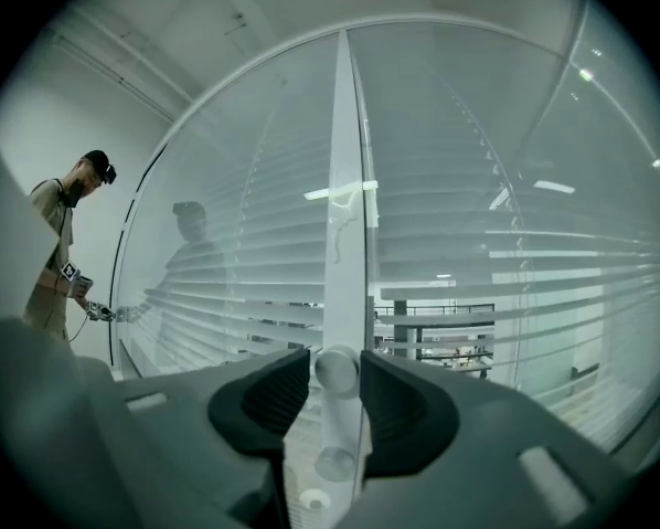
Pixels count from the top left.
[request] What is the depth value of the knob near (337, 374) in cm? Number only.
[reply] 11.1
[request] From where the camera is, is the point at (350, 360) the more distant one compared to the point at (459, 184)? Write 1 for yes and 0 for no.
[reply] 0
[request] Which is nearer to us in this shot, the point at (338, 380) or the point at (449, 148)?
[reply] point at (338, 380)
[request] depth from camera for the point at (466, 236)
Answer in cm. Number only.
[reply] 12.5
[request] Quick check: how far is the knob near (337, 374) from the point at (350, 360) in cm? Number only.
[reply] 1.6
